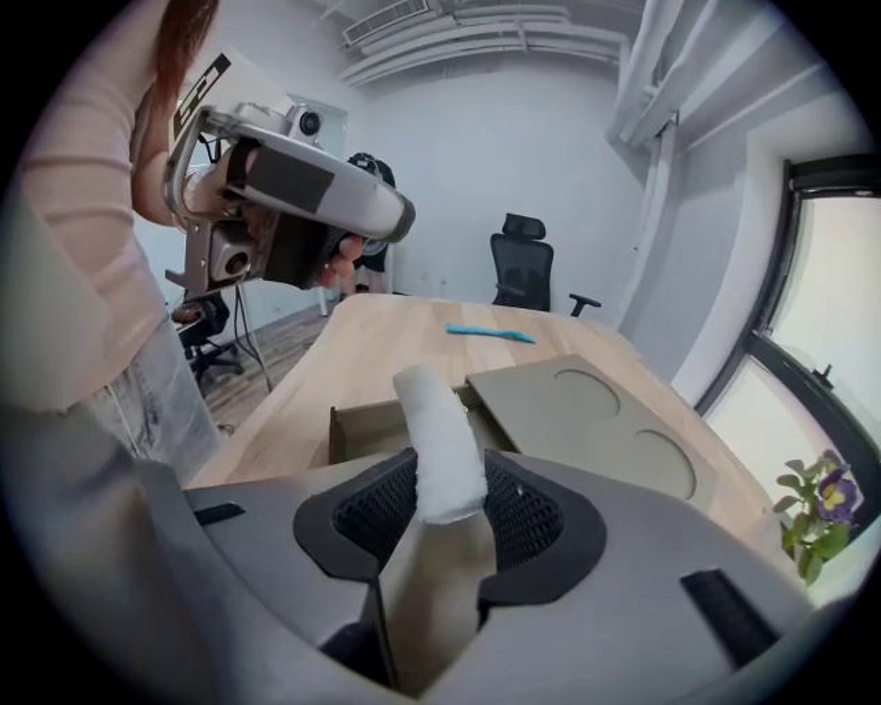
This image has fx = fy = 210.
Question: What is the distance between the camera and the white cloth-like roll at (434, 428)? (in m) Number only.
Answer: 0.106

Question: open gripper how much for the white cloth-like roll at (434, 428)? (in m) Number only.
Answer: 0.033

